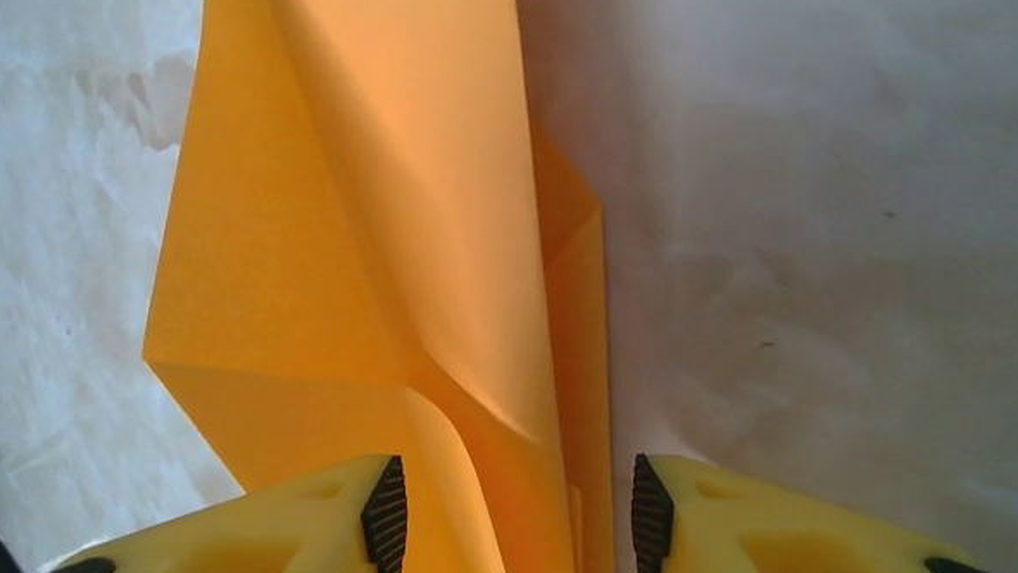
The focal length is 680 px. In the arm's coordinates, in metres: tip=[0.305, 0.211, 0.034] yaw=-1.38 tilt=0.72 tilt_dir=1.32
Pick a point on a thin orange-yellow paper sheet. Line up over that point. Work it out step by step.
Thin orange-yellow paper sheet: pixel (380, 283)
Where the gripper would land: (605, 430)
Error right in the image ≈ -0.051 m
Error up in the image ≈ 0.018 m
Image right, in the arm's axes = (cos(yaw), sin(yaw)) = (cos(-1.38), sin(-1.38)) = (0.190, -0.982)
Image up, in the arm's axes = (-sin(yaw), cos(yaw)) = (0.982, 0.190)
Move = error right * image right + error up * image up = -0.051 * (0.190, -0.982) + 0.018 * (0.982, 0.190) = (0.008, 0.054) m
Target = tip + move = (0.305, 0.211) + (0.008, 0.054) = (0.313, 0.265) m
Length of the move = sqrt(0.008^2 + 0.054^2) = 0.055 m
Lined up to begin with (within 0.02 m)? 0.055 >= 0.02, so no
